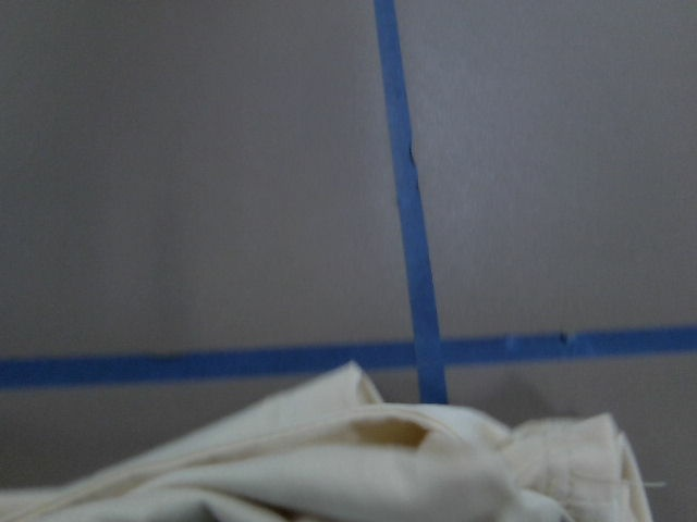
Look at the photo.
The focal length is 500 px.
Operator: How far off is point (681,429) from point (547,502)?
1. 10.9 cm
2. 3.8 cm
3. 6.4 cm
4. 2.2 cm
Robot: 3
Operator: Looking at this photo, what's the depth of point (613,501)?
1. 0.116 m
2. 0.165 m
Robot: 2
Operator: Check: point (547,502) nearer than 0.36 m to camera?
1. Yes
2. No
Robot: 1
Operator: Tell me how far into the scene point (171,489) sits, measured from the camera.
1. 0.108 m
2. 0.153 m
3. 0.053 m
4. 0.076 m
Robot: 2
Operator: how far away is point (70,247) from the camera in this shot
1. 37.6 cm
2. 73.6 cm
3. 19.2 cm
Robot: 3
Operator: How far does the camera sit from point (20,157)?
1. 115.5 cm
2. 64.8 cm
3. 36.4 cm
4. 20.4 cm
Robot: 4
